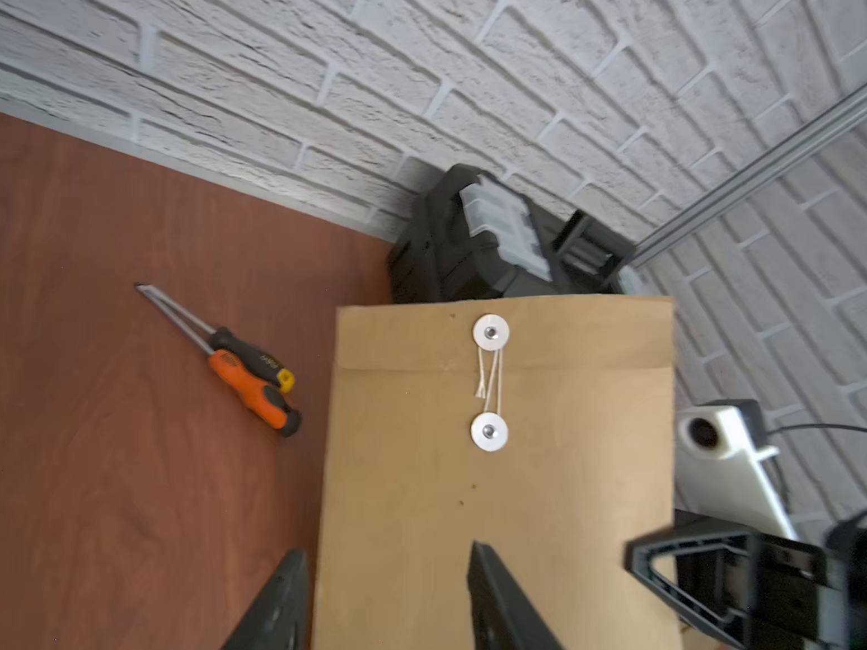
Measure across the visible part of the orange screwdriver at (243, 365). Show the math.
Actual span ≈ 18.2 cm
Edge pixels: (159, 288), (300, 418)
Apparent span = √((300 - 159)² + (418 - 288)²) = 192 px
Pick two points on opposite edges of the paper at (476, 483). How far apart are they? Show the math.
Actual span ≈ 21.2 cm
Edge pixels: (324, 483), (671, 483)
Apparent span = 671 - 324 = 347 px
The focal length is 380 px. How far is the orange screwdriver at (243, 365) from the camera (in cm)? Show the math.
Depth = focal length × actual span / apparent span = 380 × 18.2 / 192 = 36.0 cm
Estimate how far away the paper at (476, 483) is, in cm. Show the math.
Depth = focal length × actual span / apparent span = 380 × 21.2 / 347 = 23.2 cm
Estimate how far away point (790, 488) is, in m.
0.60
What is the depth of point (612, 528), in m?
0.22
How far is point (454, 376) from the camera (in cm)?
23.8
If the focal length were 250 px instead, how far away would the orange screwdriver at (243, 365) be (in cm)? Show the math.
Depth = focal length × actual span / apparent span = 250 × 18.2 / 192 = 23.7 cm
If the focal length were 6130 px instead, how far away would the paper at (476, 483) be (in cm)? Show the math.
Depth = focal length × actual span / apparent span = 6130 × 21.2 / 347 = 374.5 cm
